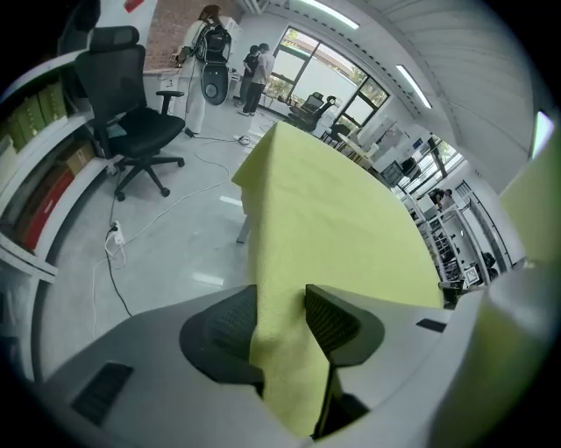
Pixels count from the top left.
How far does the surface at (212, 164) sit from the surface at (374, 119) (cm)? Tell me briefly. My estimate is 642.7 centimetres.
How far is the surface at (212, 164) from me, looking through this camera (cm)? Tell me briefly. Its depth is about 153.6 centimetres.
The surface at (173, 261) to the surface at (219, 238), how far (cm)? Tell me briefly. Somewhere around 42.5 centimetres.
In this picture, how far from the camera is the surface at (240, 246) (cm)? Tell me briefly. The depth is 116.6 centimetres.
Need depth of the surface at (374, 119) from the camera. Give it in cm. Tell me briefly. Roughly 407.4 centimetres.
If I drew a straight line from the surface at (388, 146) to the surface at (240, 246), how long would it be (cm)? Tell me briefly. 681.4 centimetres or so.
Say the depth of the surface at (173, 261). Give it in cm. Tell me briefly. Approximately 84.7 centimetres.
